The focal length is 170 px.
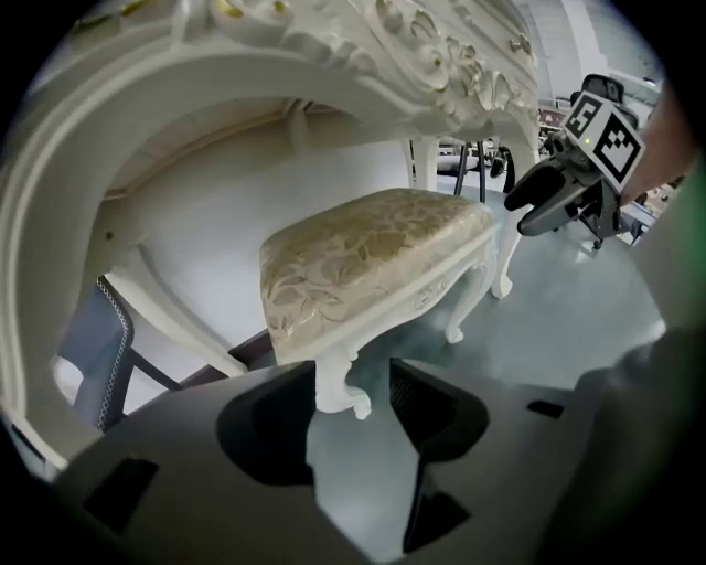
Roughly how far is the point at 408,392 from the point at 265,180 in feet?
1.625

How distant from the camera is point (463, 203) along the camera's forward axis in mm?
196

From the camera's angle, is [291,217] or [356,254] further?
[291,217]

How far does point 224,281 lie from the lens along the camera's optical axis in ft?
1.276

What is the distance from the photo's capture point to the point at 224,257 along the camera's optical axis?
369 mm

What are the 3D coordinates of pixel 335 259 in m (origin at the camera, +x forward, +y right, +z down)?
(0.159, -0.017, -0.022)

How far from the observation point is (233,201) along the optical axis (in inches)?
13.10

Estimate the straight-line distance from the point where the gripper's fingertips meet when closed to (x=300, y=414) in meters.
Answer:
0.055

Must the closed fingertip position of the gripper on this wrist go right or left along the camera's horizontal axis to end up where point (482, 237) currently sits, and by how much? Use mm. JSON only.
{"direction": "right", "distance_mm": 166}

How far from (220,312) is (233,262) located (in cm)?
16.1

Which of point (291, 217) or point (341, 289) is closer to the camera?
point (341, 289)

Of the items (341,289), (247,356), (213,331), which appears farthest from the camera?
(247,356)

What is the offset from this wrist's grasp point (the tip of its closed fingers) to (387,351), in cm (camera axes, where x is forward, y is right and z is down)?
(37.7, 9.7, 16.0)

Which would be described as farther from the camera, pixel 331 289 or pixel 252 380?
pixel 331 289

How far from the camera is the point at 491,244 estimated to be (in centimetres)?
21.2

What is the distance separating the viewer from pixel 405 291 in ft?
0.503

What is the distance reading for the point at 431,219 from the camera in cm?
17.8

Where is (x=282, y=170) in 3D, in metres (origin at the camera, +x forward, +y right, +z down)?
(0.370, -0.186, -0.296)

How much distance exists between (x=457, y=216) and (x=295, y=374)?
0.221 m

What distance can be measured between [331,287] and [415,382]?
0.297 ft

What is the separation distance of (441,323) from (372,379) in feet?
0.948

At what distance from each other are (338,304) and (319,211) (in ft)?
1.414

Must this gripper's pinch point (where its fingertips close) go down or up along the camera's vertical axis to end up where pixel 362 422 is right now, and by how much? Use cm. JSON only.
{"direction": "down", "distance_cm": 30.1}

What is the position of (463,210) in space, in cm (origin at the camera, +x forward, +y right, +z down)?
(18.1, 14.2, -9.3)

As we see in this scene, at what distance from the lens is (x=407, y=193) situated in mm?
276

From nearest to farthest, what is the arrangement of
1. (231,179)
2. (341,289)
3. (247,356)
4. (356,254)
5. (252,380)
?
(252,380) < (341,289) < (356,254) < (231,179) < (247,356)

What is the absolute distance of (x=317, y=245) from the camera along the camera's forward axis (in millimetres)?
192
